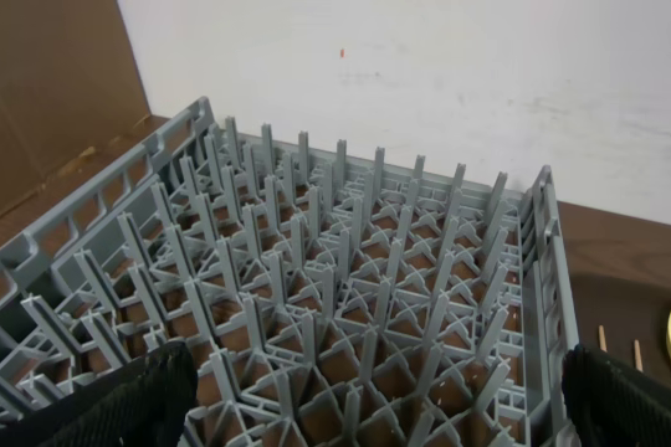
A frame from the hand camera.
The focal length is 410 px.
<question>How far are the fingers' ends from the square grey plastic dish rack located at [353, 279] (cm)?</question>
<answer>36.0 cm</answer>
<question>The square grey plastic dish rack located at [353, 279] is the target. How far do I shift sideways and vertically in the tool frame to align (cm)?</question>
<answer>left by 2.4 cm; down by 18.3 cm</answer>
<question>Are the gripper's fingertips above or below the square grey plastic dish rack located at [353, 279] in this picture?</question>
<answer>below</answer>
